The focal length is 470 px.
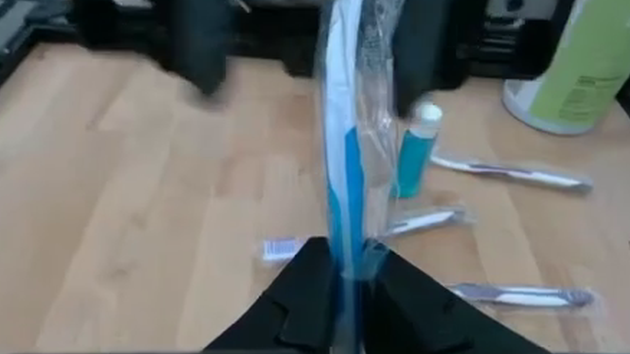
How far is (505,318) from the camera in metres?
0.353

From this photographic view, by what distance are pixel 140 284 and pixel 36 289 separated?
74mm

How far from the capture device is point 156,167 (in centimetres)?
42.8

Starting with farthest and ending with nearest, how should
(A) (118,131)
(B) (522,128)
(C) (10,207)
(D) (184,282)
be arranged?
1. (B) (522,128)
2. (A) (118,131)
3. (C) (10,207)
4. (D) (184,282)

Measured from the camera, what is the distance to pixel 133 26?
178 mm

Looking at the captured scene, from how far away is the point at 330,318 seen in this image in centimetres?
7.3

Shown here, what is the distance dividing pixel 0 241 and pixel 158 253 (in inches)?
4.92

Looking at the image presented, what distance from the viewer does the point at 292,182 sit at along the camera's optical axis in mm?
431

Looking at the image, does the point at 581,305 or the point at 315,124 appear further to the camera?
the point at 315,124

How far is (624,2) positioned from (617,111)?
0.190m

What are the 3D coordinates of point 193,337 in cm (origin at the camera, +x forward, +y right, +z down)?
(31.9, -8.4, 11.1)

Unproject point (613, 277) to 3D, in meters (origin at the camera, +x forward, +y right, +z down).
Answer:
(0.389, 0.245, 0.082)

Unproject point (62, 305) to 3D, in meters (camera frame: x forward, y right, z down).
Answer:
(0.325, -0.181, 0.092)

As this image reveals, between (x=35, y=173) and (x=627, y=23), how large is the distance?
0.548 metres

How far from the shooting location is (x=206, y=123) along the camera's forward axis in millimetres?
477

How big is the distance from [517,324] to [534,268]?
5.9cm

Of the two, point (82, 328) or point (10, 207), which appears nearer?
point (82, 328)

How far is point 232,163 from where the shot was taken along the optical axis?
0.440 meters

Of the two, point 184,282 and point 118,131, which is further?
point 118,131

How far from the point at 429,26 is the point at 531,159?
41.9cm

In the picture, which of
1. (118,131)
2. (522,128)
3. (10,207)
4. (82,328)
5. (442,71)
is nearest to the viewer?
(442,71)

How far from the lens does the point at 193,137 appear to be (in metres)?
0.461

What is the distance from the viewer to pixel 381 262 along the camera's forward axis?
0.092 meters
